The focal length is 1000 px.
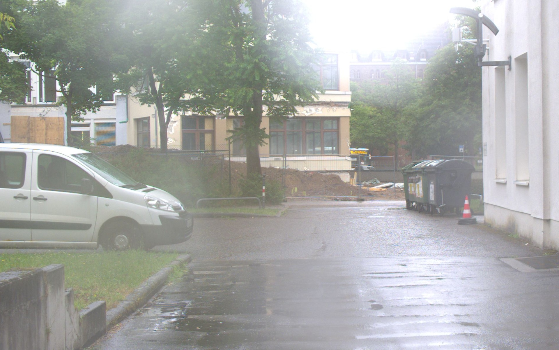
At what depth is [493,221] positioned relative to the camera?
21.6 m

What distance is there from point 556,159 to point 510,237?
3.30 metres

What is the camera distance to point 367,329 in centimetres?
947

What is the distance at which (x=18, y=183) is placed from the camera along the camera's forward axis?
1760 centimetres

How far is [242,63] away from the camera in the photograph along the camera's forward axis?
37041mm

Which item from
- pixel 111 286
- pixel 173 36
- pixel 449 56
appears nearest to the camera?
pixel 111 286

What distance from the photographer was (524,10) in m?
18.2

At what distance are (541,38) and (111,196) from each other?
7.45m

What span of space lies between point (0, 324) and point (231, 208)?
72.6ft

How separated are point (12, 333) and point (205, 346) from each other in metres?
2.67

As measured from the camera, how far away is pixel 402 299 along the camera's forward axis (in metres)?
11.4

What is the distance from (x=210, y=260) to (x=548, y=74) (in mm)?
6120

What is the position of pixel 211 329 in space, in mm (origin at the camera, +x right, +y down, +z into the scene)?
(-639, 1509, 9592)

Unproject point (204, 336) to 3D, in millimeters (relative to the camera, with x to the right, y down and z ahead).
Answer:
(-671, 1506, 9167)

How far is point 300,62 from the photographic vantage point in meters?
31.1

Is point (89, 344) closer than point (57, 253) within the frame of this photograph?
Yes

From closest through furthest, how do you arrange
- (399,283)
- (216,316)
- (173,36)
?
(216,316) < (399,283) < (173,36)

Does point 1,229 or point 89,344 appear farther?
point 1,229

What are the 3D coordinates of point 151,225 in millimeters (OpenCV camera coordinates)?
(-2004, 848, 15860)

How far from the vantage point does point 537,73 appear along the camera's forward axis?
18.2m

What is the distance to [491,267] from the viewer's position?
13.7 m

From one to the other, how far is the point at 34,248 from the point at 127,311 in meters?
6.41

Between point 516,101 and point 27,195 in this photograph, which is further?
point 516,101
